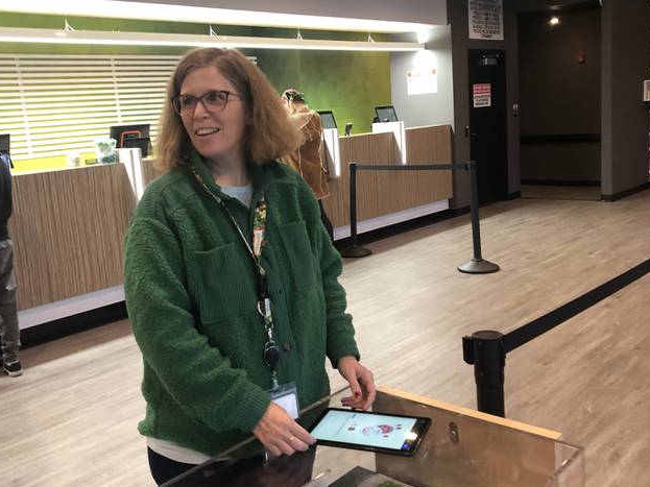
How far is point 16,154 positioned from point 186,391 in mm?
6164

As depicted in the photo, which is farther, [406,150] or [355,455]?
[406,150]

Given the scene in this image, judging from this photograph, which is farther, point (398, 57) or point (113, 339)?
point (398, 57)

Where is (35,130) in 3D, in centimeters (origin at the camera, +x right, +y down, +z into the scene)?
(-288, -112, 678)

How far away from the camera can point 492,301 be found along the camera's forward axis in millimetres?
4832

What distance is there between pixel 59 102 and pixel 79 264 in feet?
9.40

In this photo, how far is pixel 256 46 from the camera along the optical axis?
256 inches

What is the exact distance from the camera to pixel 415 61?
27.9ft

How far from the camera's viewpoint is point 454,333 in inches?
168

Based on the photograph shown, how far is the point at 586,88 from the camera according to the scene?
10.2 meters

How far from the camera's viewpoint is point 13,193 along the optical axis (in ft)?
14.3

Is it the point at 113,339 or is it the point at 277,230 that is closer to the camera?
the point at 277,230

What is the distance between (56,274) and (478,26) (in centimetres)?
625

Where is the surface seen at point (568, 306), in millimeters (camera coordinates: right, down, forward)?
(663, 171, 1870)

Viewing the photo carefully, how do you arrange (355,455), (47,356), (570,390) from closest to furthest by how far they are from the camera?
1. (355,455)
2. (570,390)
3. (47,356)

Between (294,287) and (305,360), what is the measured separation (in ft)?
0.50

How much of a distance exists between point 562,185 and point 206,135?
33.5 feet

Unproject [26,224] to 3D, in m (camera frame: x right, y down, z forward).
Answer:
(-1.94, -0.12, 4.43)

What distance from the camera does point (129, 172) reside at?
4936mm

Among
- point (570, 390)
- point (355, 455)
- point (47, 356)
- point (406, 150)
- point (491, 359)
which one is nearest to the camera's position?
point (355, 455)

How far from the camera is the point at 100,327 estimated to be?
192 inches

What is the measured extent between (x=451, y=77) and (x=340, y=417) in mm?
7370

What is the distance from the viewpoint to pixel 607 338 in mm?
4020
